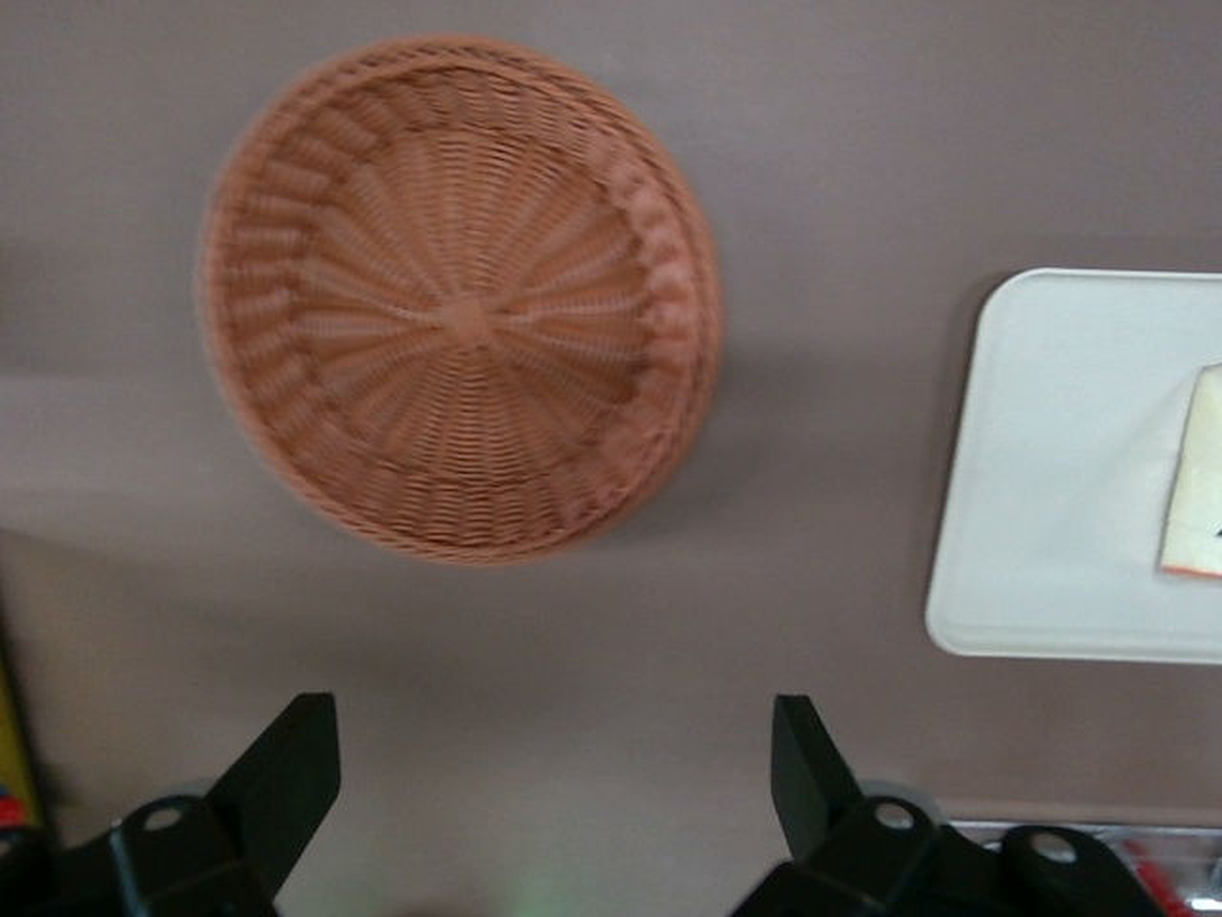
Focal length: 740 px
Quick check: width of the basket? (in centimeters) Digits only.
28.6

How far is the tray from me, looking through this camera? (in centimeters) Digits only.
48.8

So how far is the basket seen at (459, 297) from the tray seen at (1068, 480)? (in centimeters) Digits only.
41.3

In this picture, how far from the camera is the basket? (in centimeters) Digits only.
45.3

